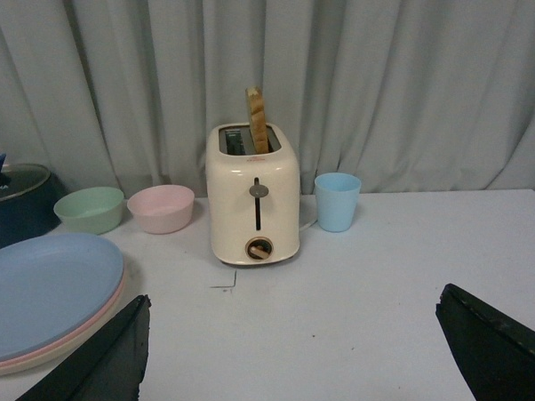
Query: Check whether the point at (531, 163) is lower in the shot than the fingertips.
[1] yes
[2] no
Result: 2
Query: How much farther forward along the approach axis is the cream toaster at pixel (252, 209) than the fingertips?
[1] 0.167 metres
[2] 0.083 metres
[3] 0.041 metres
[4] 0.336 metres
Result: 4
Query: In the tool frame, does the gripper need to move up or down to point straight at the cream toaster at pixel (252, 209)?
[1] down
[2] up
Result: 1
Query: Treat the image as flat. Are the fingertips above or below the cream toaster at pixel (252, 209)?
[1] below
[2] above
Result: 1
